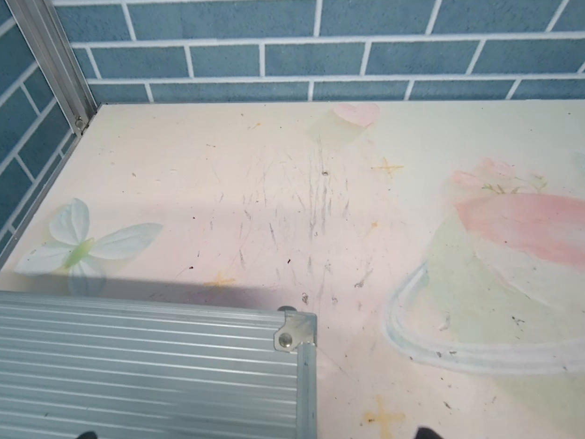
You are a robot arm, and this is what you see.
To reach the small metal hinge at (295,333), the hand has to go right.
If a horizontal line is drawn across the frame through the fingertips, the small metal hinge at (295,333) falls above it.
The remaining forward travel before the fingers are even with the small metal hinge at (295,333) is 5.2 centimeters.
